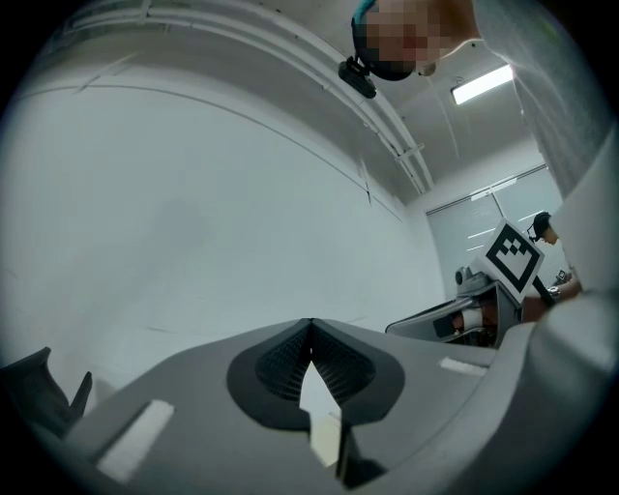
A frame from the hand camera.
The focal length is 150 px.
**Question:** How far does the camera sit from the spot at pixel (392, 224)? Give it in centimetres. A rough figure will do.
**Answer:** Its depth is about 146 cm.

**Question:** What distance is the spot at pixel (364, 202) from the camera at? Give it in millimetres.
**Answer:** That's 1203 mm.

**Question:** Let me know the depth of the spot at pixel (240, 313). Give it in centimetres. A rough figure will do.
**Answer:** Estimated at 44 cm.

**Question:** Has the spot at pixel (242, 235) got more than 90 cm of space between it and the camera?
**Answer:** no

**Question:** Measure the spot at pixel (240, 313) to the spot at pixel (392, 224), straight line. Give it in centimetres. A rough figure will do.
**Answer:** 159 cm

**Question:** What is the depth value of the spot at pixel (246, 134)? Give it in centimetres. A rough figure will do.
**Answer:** I'd estimate 68 cm.

